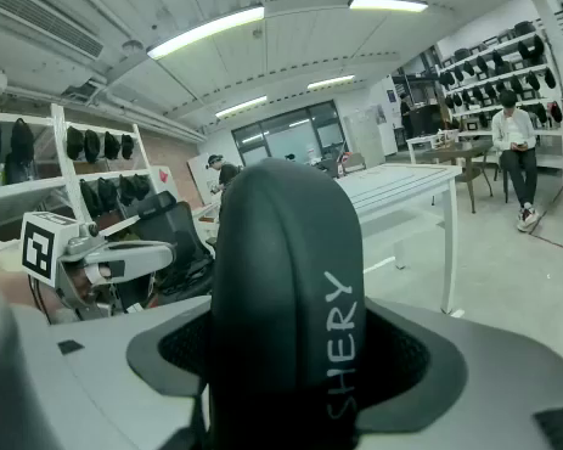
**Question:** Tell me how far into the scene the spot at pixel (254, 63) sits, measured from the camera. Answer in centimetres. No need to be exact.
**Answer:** 255 centimetres

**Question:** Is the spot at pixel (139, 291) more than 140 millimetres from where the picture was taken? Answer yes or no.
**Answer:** yes

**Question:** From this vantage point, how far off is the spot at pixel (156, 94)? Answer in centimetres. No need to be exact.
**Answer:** 234 centimetres

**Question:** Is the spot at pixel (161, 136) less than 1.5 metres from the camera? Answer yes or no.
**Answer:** no

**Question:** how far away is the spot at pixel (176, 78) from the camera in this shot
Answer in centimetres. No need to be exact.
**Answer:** 218 centimetres

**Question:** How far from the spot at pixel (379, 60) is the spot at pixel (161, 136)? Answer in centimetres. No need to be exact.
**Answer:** 526 centimetres

